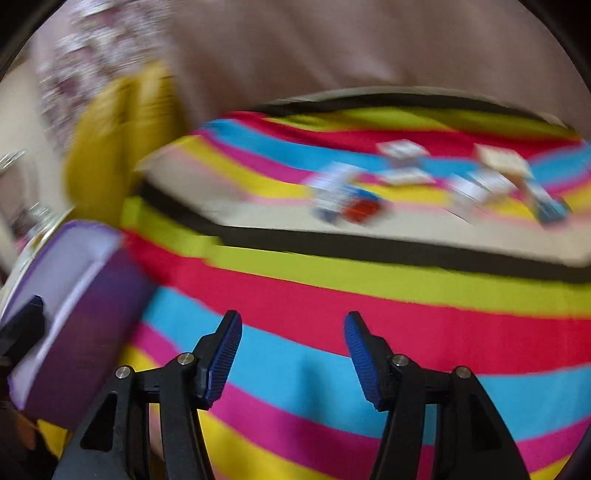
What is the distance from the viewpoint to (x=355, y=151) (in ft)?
1.378

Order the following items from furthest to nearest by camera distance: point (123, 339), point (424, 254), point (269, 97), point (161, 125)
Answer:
point (269, 97), point (161, 125), point (123, 339), point (424, 254)

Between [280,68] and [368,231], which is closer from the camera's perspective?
[368,231]

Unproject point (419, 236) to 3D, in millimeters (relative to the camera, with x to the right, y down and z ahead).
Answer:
(154, -22, 243)

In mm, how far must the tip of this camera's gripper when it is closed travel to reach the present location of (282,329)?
93

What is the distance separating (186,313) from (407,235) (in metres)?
0.289

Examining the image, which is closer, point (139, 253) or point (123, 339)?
point (123, 339)

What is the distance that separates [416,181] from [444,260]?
165mm

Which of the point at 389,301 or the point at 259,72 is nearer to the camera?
the point at 389,301

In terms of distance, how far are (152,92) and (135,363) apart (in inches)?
19.00

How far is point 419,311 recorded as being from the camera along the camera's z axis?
182 millimetres

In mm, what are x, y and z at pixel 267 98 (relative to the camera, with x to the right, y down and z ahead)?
(-54, -362, 438)

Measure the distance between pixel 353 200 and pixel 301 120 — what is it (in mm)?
274

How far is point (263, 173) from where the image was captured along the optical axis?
0.432 meters

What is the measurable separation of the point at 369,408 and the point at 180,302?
253 mm

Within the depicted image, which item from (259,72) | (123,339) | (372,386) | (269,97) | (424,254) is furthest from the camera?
(269,97)

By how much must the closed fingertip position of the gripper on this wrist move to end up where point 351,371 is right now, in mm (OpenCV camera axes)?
(48, 60, 37)

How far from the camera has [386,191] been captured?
0.323 m

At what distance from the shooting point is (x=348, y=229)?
287 mm

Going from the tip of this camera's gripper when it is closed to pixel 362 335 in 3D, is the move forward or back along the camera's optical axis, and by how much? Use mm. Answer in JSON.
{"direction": "back", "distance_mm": 36}

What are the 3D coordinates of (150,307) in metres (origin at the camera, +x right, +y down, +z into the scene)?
(-0.208, 0.079, 0.283)

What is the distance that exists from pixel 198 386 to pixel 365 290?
18.5 centimetres

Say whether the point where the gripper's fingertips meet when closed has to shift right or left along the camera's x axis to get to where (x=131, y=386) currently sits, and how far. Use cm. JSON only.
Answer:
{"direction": "left", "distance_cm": 5.7}

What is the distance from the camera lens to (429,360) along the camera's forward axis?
0.487 feet

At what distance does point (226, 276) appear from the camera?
0.291 meters

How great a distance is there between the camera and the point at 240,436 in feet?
0.475

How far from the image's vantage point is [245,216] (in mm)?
382
